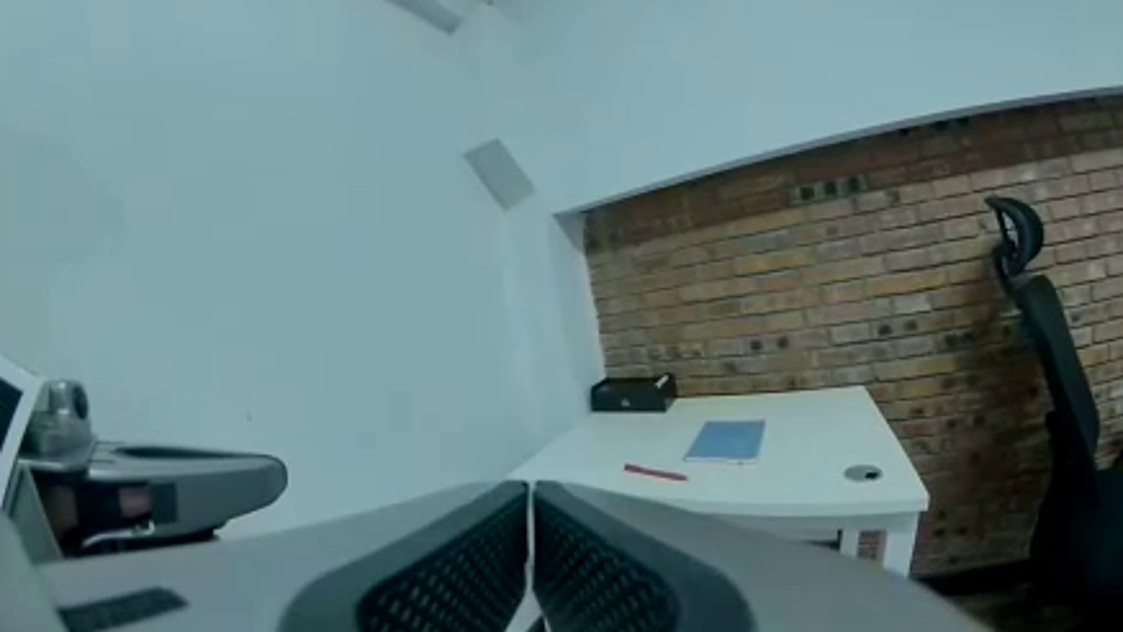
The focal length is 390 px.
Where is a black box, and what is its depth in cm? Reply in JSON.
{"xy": [630, 391], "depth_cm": 114.0}
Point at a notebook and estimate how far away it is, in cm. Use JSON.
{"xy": [723, 443], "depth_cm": 78.1}
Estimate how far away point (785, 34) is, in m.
0.800
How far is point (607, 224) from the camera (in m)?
1.305
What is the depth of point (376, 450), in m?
0.788
